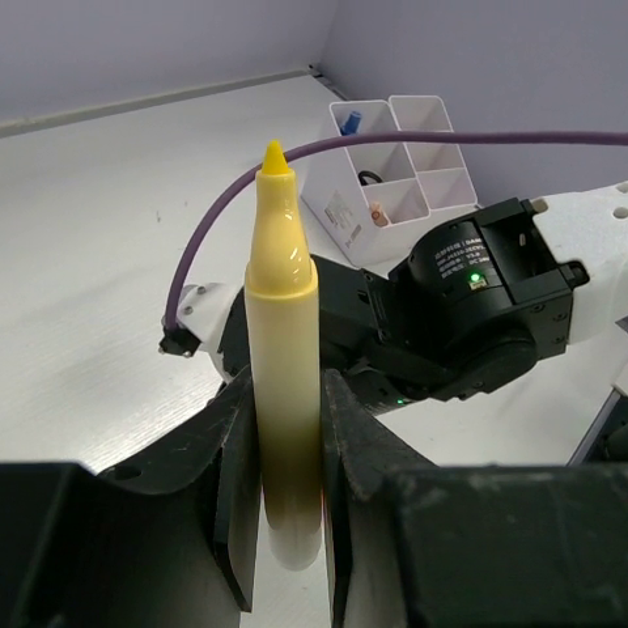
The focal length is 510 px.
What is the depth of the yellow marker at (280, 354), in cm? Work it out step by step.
Real size ≈ 1.4 cm
Opposite edges: (249, 355), (318, 354)
Size in pixels = √((318 − 249)² + (355 − 354)²) = 69 px
Depth = focal length × real size ÷ size in pixels = 510 × 1.4 ÷ 69 = 10.3 cm
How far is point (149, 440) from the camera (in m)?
0.428
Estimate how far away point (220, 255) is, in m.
0.581
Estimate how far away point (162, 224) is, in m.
0.581
